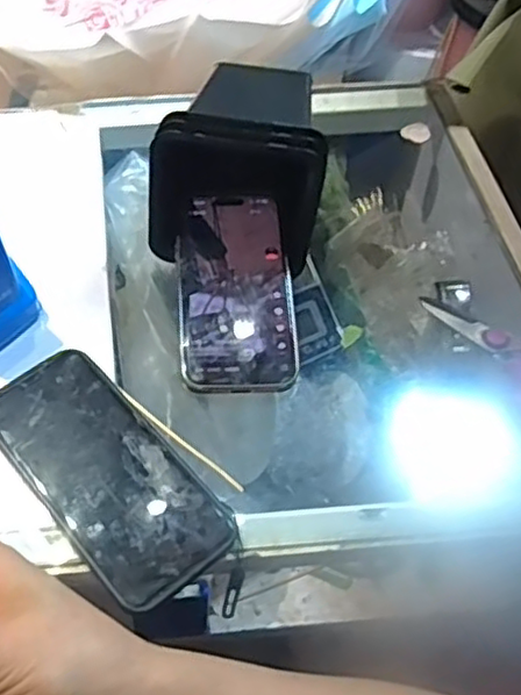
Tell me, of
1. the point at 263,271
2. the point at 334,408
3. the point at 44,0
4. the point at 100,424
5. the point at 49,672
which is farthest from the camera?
the point at 44,0

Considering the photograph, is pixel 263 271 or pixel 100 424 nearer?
pixel 100 424

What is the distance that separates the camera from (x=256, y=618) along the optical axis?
52.6cm

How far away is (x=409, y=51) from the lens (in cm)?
146.0

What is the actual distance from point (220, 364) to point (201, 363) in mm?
11

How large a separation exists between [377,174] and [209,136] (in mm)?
286

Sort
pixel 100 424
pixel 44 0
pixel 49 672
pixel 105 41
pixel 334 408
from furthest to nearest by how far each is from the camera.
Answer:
pixel 44 0
pixel 105 41
pixel 334 408
pixel 100 424
pixel 49 672

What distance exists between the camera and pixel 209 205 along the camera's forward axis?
49.1cm

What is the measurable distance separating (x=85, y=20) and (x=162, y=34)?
113 millimetres

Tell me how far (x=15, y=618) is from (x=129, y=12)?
696mm

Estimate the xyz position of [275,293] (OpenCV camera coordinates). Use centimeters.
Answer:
(0.7, -3.4, 46.4)

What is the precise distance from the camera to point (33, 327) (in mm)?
457

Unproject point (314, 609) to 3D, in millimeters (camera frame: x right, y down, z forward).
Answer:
(39, 198, 537)

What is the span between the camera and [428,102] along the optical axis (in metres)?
0.633

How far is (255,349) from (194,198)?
0.122 meters

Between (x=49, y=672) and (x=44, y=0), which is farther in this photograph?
(x=44, y=0)

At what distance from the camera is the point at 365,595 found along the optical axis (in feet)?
1.800

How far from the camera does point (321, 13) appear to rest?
74.1 cm

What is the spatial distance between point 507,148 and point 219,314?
38.5 cm

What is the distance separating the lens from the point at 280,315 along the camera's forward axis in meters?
0.459

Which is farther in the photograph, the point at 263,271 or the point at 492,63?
the point at 492,63

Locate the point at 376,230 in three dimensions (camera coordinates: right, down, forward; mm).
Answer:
(100, -104, 661)

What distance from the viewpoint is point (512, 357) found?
47.2 centimetres
